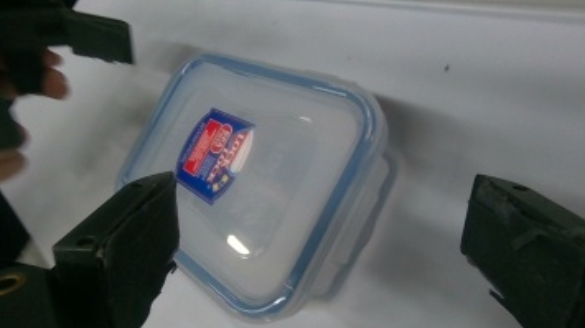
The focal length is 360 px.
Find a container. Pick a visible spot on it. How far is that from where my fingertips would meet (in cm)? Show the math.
Where the fingertips would meet: pixel (312, 197), depth ≈ 11.2 cm
Container: pixel (256, 180), depth ≈ 13.5 cm
Ahead = object depth - fingertip depth = 13.5 - 11.2 = 2.3 cm
Right of the fingertips ≈ -1.9 cm
Down from the fingertips ≈ -0.5 cm
Distance = √(ahead² + right² + down²) = √(2.3² + (-1.9)² + (-0.5)²) = 3.0 cm
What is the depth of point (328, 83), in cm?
13.3
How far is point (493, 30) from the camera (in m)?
0.157
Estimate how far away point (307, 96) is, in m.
0.135
